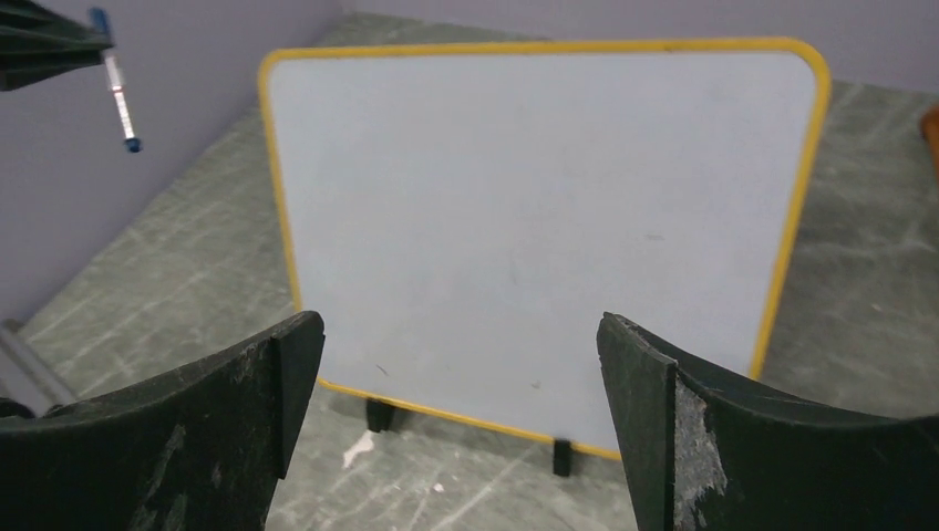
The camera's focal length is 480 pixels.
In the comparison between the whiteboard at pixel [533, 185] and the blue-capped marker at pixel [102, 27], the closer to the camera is the whiteboard.
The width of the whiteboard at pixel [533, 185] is 34.9 cm.
